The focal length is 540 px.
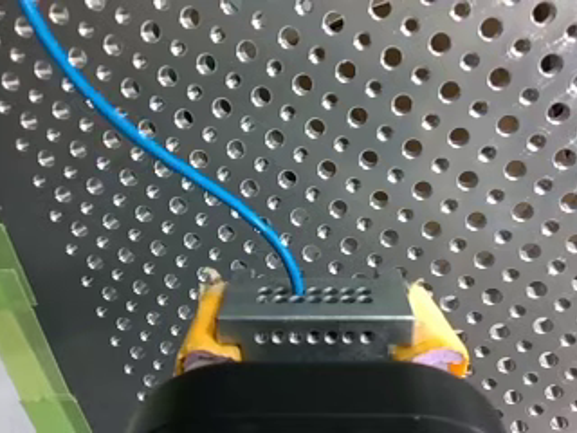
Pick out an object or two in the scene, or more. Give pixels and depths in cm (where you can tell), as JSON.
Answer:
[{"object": "grey connector", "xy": [318, 307]}, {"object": "blue cable", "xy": [183, 166]}, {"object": "counter", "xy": [505, 181], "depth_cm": 23.9}]

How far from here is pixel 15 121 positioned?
0.923ft

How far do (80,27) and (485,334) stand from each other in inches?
9.58

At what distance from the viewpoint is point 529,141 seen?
233mm

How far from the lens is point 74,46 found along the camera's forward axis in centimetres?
26.0

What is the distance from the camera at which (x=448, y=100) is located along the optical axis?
0.234 m

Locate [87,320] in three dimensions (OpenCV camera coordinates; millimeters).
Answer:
(-117, 61, 320)

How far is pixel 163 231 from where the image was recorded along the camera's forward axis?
287 millimetres

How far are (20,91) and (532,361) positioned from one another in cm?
28.8

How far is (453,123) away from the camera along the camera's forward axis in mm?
235

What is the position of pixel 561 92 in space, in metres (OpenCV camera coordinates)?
(0.112, -0.051, 0.222)

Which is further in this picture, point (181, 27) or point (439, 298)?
point (439, 298)

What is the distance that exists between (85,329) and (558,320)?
258 millimetres

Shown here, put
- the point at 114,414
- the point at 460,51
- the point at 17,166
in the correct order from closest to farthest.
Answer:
the point at 460,51 < the point at 17,166 < the point at 114,414

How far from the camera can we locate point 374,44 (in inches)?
9.08

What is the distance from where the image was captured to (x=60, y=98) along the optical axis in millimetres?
271

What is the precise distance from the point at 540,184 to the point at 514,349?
85 millimetres

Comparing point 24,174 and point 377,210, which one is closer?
point 377,210
